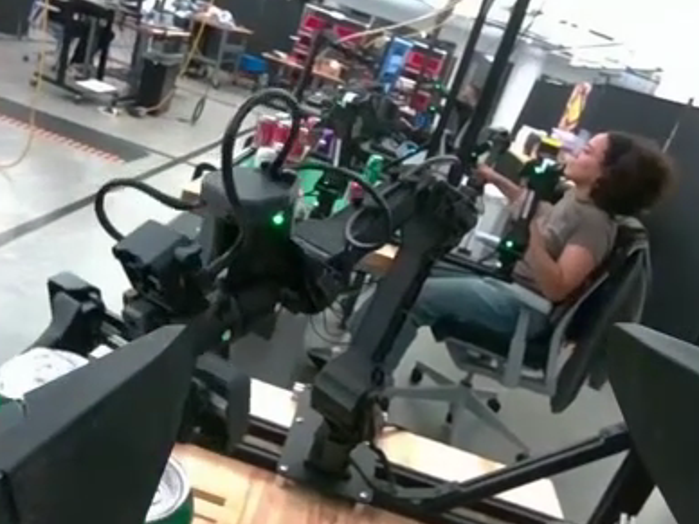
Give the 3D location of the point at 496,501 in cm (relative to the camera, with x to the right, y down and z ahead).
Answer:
(20.5, 33.3, 81.4)

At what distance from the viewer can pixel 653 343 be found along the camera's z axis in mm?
94

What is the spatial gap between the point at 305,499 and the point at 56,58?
18.961 feet

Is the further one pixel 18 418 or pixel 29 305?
pixel 29 305

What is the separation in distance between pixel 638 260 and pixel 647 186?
236 mm

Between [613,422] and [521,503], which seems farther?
[613,422]

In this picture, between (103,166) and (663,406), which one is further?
(103,166)

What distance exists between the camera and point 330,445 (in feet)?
2.462

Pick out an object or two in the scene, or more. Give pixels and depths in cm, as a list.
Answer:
- seated person [564,247]: 188.1 cm

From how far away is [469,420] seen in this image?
8.425 ft

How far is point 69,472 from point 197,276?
1.089 ft

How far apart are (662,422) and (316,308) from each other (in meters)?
0.420

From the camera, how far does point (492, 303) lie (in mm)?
1993

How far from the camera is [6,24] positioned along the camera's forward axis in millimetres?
5498

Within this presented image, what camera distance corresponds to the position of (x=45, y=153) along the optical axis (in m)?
3.980

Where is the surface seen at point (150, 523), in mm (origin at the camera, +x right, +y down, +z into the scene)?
(-97, 127, 286)

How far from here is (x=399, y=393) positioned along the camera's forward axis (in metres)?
2.481

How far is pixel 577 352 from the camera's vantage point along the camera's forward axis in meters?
1.946
